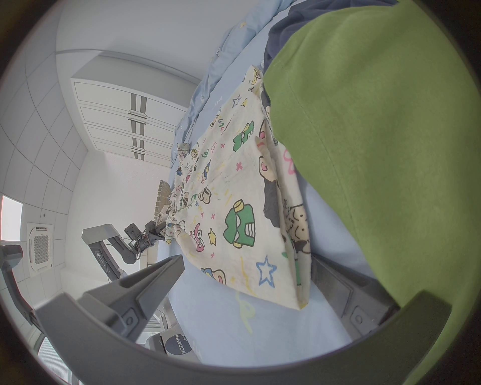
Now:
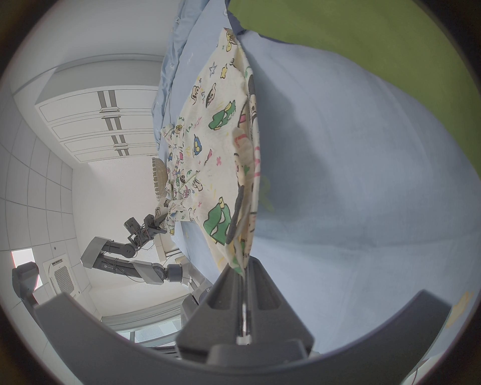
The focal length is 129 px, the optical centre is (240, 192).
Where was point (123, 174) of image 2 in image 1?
[132, 176]
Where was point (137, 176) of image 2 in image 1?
[145, 183]
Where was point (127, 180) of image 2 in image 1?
[134, 183]
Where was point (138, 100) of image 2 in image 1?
[166, 115]
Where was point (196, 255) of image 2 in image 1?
[174, 298]
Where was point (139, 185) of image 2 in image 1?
[143, 192]
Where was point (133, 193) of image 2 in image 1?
[135, 197]
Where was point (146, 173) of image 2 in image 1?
[154, 182]
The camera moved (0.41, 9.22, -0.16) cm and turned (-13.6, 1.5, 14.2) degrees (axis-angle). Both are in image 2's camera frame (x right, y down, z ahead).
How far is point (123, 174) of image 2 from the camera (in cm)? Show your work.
In image 1: (132, 176)
Lens distortion: too large to triangulate
Depth by eye ≈ 197.1 cm
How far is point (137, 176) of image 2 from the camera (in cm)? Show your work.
In image 1: (145, 183)
Lens distortion: too large to triangulate
Depth by eye ≈ 217.8 cm
